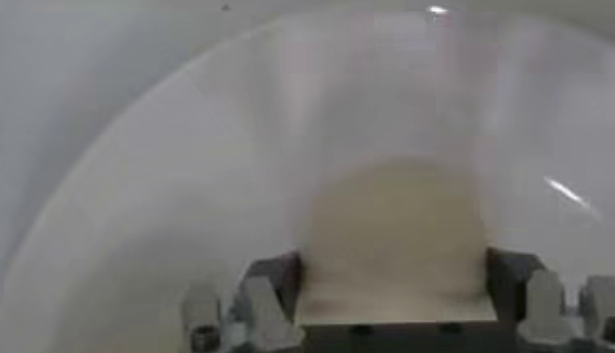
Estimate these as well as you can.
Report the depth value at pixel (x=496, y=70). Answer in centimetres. About 24.4 centimetres.
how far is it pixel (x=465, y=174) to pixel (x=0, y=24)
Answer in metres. About 0.202 metres.
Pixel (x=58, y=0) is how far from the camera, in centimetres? About 27.3 centimetres.
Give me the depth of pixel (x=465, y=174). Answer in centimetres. About 25.1 centimetres.
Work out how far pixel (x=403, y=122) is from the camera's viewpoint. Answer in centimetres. About 25.1 centimetres.
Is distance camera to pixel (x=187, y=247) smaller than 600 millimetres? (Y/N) Y.
